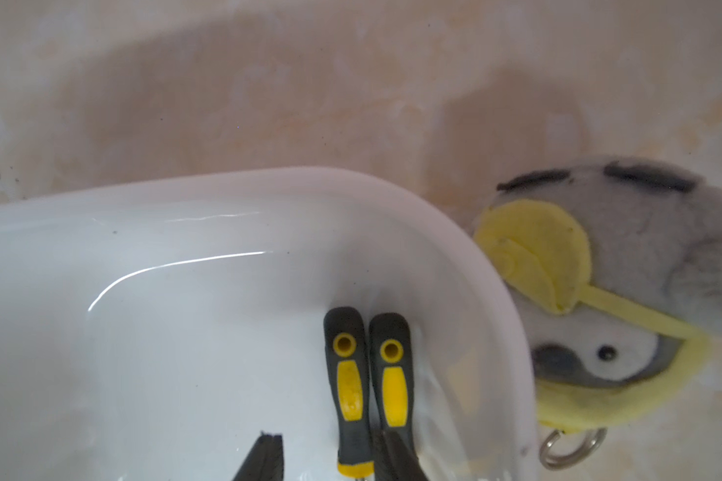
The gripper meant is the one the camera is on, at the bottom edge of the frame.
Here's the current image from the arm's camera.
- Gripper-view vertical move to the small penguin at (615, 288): Up
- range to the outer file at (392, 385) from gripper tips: 4.0 centimetres
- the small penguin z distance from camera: 8.1 centimetres
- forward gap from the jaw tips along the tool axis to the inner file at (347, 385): 3.1 centimetres
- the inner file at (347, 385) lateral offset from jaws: Right by 0.8 centimetres
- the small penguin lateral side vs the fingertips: Right
